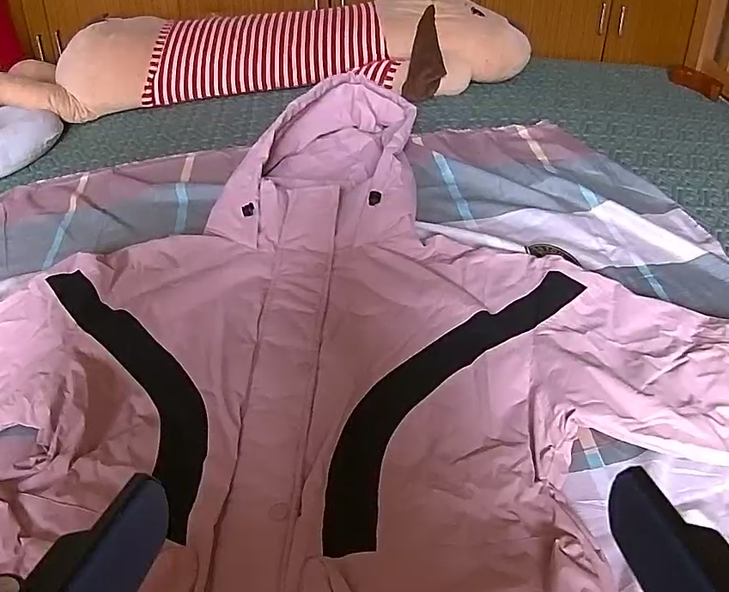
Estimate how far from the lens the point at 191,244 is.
Depth: 64.6 cm.
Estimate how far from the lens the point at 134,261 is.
Depth: 64.1 cm.
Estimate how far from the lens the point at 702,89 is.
Depth: 126.0 cm.
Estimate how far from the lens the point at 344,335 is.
Depth: 55.1 cm.
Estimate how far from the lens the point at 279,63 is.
Depth: 109.2 cm.
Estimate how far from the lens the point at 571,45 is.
Depth: 137.8 cm.
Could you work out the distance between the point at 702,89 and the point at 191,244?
It's about 149.2 cm.
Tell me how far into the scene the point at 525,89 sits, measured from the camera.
Approximately 114.4 cm.
